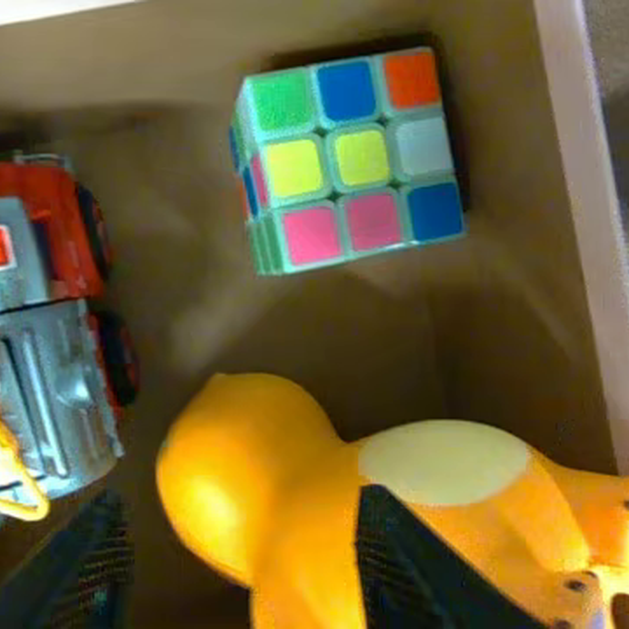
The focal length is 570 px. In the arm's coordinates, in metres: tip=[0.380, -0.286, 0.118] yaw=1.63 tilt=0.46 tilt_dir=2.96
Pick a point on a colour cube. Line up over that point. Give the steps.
Colour cube: at (348, 158)
Spot straight below the gripper: (215, 425)
Offset right in the image ≈ 0.037 m
Offset up in the image ≈ 0.079 m
Image right, in the arm's axes = (cos(yaw), sin(yaw)) = (cos(1.63), sin(1.63)) = (-0.059, 0.998)
Image up, in the arm's axes = (-sin(yaw), cos(yaw)) = (-0.998, -0.059)
Move = offset right · image right + offset up · image up = 0.037 · (-0.059, 0.998) + 0.079 · (-0.998, -0.059) = (-0.081, 0.032) m
Goal = tip + move = (0.380, -0.286) + (-0.081, 0.032) = (0.299, -0.254) m
Length of the move = √((-0.081)² + 0.032²) = 0.087 m
Already lined up (within 0.02 m)? 0.087 ≥ 0.02, so no
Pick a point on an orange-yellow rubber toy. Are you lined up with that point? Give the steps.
Orange-yellow rubber toy: at (280, 490)
Spot straight below the gripper: (215, 425)
Offset right in the image ≈ 0.017 m
Offset up in the image ≈ -0.015 m
Image right, in the arm's axes = (cos(yaw), sin(yaw)) = (cos(1.63), sin(1.63)) = (-0.059, 0.998)
Image up, in the arm's axes = (-sin(yaw), cos(yaw)) = (-0.998, -0.059)
Move = offset right · image right + offset up · image up = 0.017 · (-0.059, 0.998) + (-0.015) · (-0.998, -0.059) = (0.014, 0.018) m
Goal = tip + move = (0.380, -0.286) + (0.014, 0.018) = (0.394, -0.268) m
Length of the move = √(0.014² + 0.018²) = 0.023 m
Lined up (within 0.02 m)? 0.023 ≥ 0.02, so no
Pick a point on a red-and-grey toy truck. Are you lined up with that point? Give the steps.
Red-and-grey toy truck: at (2, 332)
Spot straight below the gripper: (215, 425)
Offset right in the image ≈ -0.055 m
Offset up in the image ≈ 0.028 m
Image right, in the arm's axes = (cos(yaw), sin(yaw)) = (cos(1.63), sin(1.63)) = (-0.059, 0.998)
Image up, in the arm's axes = (-sin(yaw), cos(yaw)) = (-0.998, -0.059)
Move = offset right · image right + offset up · image up = -0.055 · (-0.059, 0.998) + 0.028 · (-0.998, -0.059) = (-0.025, -0.057) m
Goal = tip + move = (0.380, -0.286) + (-0.025, -0.057) = (0.355, -0.343) m
Length of the move = √((-0.025)² + (-0.057)²) = 0.062 m
Lined up (within 0.02 m)? 0.062 ≥ 0.02, so no
